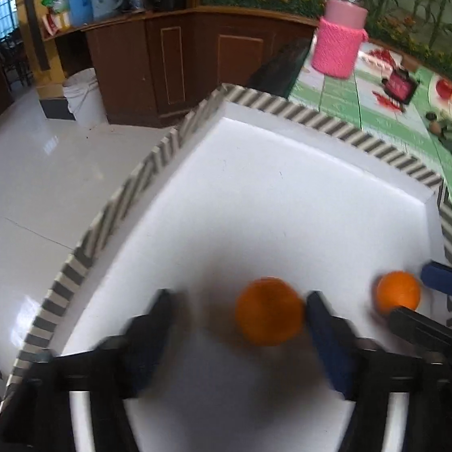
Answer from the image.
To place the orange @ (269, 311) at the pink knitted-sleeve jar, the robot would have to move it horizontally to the right in the image.
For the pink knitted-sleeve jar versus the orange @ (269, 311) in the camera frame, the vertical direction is up.
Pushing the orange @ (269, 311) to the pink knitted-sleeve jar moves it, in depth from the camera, farther
